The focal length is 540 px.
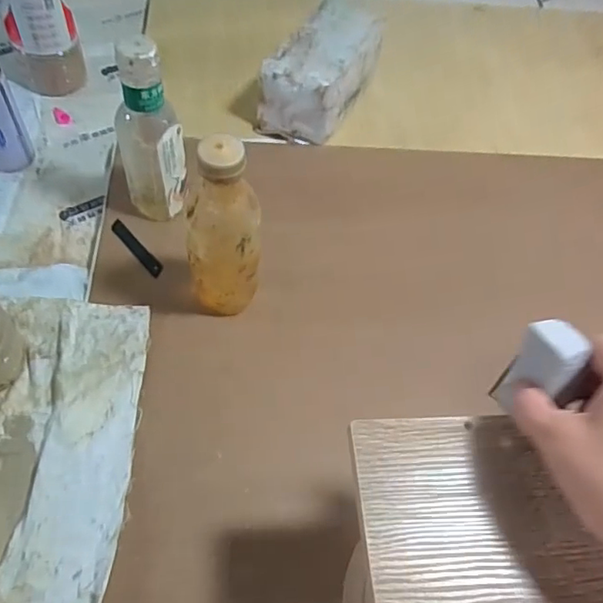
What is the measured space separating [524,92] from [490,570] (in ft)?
2.752

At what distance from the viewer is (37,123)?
776 mm

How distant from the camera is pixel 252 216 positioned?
1.647ft

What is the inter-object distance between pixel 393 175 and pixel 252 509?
1.652ft

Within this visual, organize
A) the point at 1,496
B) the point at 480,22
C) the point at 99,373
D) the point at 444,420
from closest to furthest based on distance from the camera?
1. the point at 444,420
2. the point at 1,496
3. the point at 99,373
4. the point at 480,22

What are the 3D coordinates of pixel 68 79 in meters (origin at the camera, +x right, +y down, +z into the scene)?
(-0.338, -0.318, 0.810)

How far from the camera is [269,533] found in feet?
1.546

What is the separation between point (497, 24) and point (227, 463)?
982 millimetres

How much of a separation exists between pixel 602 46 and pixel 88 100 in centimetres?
90.8

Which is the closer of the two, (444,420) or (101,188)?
(444,420)

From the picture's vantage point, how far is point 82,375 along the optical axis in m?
0.535

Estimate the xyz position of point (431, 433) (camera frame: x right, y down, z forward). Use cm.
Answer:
(8.4, 8.6, 34.4)

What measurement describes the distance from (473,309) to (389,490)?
49.3 cm

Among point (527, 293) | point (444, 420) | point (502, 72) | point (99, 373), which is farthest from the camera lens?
point (502, 72)

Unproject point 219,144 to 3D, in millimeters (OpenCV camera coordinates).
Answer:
(-67, -124, 446)

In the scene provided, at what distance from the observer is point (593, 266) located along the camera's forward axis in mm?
735

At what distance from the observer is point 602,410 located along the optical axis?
0.911ft

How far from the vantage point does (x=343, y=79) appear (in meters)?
0.740

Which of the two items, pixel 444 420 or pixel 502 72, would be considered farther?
pixel 502 72

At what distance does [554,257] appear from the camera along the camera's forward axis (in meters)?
0.741

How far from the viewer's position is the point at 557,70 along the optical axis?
3.151 ft

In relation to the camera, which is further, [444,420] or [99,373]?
[99,373]

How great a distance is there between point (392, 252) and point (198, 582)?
0.506 metres
